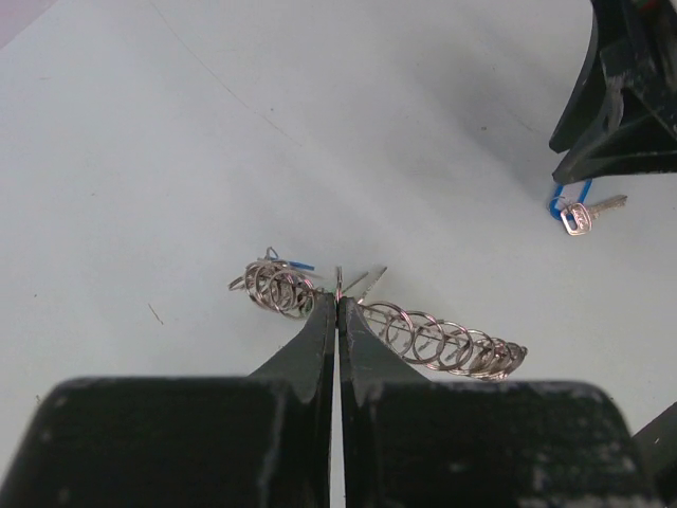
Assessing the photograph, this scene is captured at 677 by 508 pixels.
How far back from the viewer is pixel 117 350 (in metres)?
0.37

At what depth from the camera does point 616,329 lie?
0.30 meters

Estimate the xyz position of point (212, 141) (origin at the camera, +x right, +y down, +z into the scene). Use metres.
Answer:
(-0.126, -0.113, 0.400)

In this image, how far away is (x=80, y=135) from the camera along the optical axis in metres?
0.43

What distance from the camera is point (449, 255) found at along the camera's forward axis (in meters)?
0.34

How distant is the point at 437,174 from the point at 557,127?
0.322ft

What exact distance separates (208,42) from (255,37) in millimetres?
51

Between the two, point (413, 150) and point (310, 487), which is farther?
point (413, 150)

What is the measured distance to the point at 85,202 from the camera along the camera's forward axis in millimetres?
409

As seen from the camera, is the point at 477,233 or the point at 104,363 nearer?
the point at 477,233

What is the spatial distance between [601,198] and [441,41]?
19.8 cm

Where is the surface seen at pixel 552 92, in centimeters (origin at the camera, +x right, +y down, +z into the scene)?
(17.9, -14.0, 34.9)

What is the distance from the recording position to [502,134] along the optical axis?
0.35m

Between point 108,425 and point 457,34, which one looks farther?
point 457,34

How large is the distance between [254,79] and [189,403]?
0.42 meters

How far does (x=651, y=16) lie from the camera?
0.17 metres

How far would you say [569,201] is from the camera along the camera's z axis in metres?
0.33
